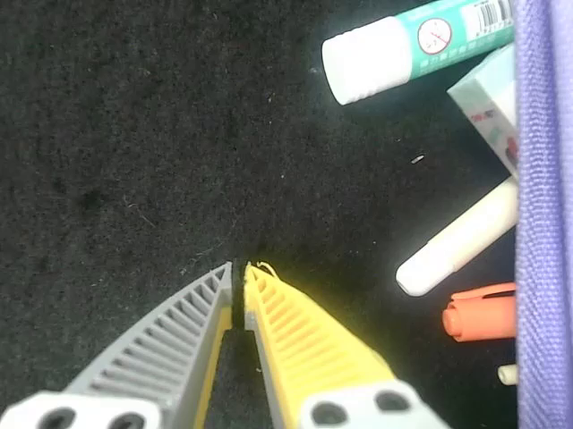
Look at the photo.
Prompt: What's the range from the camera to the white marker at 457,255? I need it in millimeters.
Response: 139 millimeters.

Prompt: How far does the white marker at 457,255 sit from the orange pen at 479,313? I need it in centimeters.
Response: 2.0 centimeters.

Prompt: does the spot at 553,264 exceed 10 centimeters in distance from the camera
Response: Yes.

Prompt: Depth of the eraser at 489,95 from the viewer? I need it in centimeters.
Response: 14.0 centimeters.

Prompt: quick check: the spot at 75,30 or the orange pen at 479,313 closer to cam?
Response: The orange pen at 479,313.

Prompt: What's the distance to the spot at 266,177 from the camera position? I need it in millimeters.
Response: 154 millimeters.

